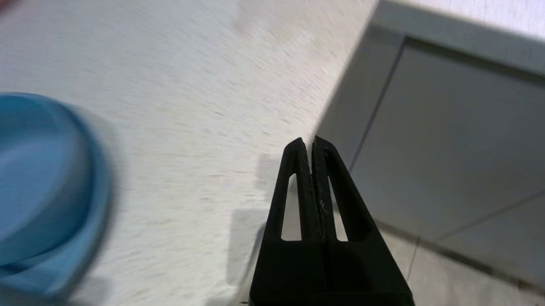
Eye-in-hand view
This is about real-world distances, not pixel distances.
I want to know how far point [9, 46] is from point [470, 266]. approx. 123.1 cm
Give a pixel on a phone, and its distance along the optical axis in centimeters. not found
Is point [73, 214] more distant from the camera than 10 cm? yes
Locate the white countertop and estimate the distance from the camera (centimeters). [179, 104], 28.6 cm
